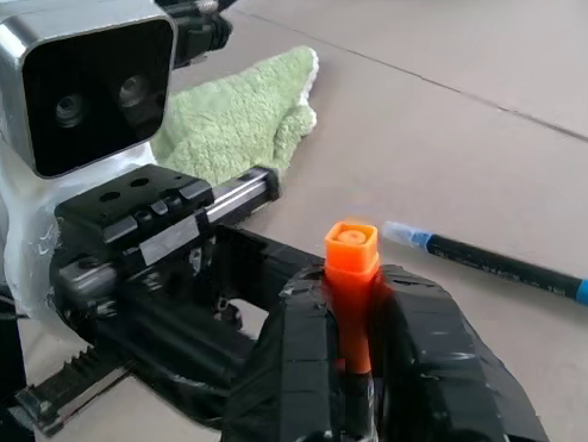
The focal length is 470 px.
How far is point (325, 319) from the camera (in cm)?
7.3
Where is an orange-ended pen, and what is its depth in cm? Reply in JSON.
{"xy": [350, 243], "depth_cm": 8.7}
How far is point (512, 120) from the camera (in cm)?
30.7
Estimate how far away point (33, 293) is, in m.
0.141
